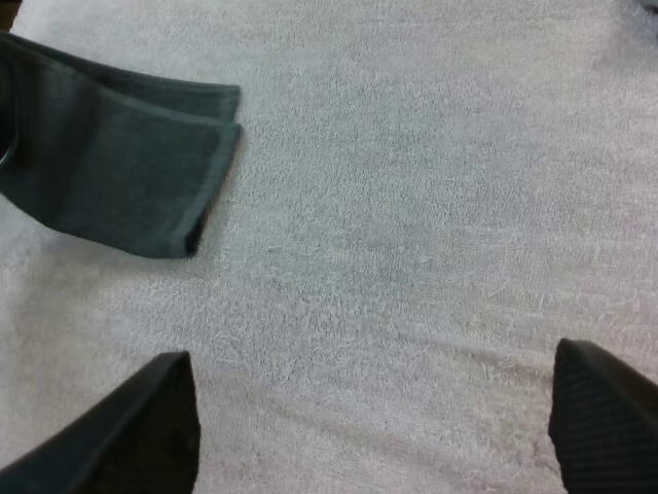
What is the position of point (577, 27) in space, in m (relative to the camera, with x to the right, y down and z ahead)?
(0.170, -0.162, 0.447)

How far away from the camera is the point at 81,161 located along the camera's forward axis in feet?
1.876

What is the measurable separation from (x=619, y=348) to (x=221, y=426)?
0.272 meters

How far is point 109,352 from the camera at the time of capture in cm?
51.2

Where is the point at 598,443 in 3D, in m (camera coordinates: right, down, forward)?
(0.040, 0.028, 0.096)

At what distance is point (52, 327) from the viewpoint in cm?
54.3

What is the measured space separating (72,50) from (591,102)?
50.9 centimetres

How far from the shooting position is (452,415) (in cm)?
39.7

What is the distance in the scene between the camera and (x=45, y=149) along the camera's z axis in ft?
1.858

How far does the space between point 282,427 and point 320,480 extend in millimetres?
45

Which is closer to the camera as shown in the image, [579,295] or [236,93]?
[579,295]

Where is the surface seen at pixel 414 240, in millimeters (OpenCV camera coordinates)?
(56, -12, 443)

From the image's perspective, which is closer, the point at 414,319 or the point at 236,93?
the point at 414,319

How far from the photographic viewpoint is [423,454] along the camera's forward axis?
396 millimetres

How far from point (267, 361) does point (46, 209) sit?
263 millimetres

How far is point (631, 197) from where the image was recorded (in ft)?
1.304

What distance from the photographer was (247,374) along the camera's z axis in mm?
460

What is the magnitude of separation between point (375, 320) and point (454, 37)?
22.6cm

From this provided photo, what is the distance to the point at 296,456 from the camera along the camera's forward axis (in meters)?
0.427

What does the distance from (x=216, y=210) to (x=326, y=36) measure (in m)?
0.173
